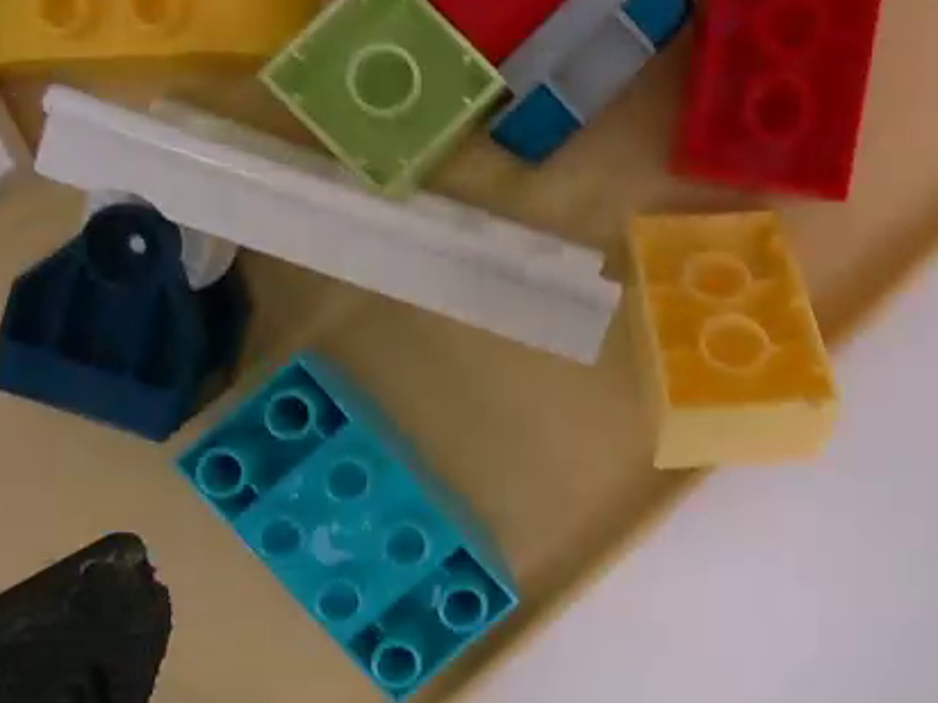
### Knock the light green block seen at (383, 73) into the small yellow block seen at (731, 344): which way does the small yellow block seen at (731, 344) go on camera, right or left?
right

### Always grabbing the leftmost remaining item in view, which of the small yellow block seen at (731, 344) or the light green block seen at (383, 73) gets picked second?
the small yellow block

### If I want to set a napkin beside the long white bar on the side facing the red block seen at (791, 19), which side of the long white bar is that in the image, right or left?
right

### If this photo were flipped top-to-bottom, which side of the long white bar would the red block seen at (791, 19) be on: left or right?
right

